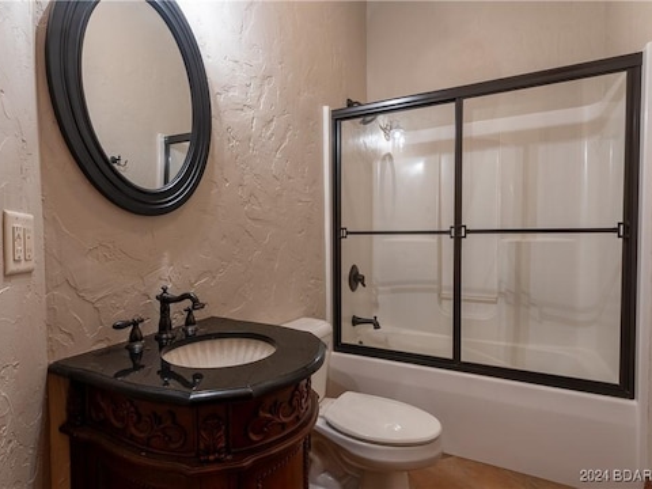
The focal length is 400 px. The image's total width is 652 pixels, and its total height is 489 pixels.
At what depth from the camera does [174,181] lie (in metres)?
1.30

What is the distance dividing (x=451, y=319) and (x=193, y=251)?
1.63 metres

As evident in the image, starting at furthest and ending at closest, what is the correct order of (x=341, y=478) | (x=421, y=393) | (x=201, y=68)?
(x=421, y=393) → (x=341, y=478) → (x=201, y=68)

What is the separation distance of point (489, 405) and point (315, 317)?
0.92 meters

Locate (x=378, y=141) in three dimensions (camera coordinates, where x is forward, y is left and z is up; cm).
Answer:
(258, -33, 66)

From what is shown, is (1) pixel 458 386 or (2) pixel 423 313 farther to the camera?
(2) pixel 423 313

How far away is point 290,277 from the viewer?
6.29 ft

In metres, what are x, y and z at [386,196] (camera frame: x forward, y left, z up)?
(2.65, -0.39, 0.32)

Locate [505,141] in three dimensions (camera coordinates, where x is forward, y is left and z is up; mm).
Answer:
(2418, -1056, 605)

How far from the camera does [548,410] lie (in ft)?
5.85

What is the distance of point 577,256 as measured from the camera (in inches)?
89.1

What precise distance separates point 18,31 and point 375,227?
6.81 feet

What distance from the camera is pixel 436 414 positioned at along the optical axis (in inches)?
78.8

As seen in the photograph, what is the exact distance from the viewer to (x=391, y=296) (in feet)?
8.80

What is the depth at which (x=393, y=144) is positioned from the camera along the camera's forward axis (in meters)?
2.62

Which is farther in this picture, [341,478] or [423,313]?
[423,313]

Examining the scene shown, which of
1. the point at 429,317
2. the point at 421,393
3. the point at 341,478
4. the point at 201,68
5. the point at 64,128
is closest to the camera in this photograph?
the point at 64,128

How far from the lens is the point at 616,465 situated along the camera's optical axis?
1.68 metres

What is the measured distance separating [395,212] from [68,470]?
2160mm

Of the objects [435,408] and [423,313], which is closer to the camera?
[435,408]

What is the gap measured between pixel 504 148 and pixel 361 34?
1.22m

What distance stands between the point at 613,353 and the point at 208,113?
1.98 m

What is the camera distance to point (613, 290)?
1.95m
